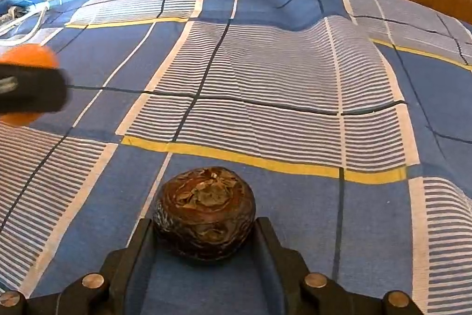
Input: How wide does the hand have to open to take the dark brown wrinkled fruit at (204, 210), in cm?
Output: 3.9 centimetres
